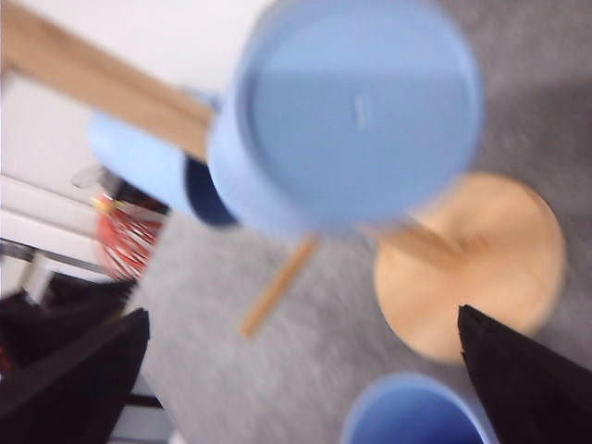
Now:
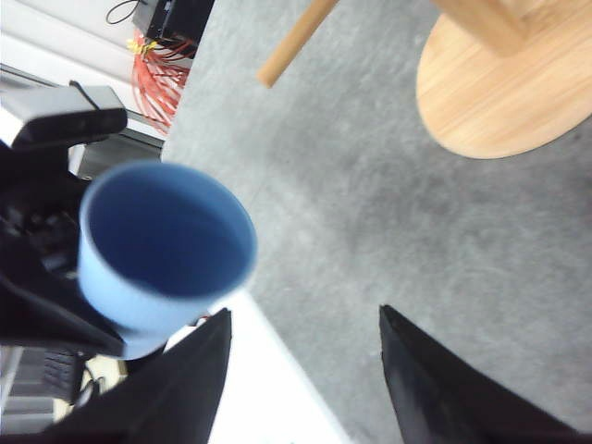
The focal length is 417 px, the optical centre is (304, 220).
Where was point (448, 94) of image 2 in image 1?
[407, 301]
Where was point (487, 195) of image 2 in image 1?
hidden
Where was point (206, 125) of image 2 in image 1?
[173, 297]
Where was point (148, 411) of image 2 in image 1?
on the gripper
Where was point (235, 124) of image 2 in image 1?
[203, 300]
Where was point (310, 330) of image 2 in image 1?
out of view
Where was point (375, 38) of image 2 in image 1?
[334, 235]
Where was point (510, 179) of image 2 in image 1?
hidden
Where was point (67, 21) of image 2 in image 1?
[32, 184]
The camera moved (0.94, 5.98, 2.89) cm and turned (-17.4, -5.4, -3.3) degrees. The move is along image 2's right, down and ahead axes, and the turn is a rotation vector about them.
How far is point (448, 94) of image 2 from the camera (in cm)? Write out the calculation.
Match in image 1: (407, 301)
Lens distortion: small
Without the rotation = (407, 301) rotated by (17.4, 5.4, 3.3) degrees = (447, 181)
Shift in y = 181 - 94 = 87 px
Pixels from centre = 181 - 220 = -39 px
Depth = (focal length × move down - pixels from centre × move ahead) / shift = (417 × 5.98 - (-39) × 2.89) / 87 = (2493.66 - (-112.71)) / 87 = 2606.37 / 87 = 30.0 cm
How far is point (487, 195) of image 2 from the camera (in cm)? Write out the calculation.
Match in image 1: hidden, so can't triangulate
Estimated depth ≈ 27.6 cm
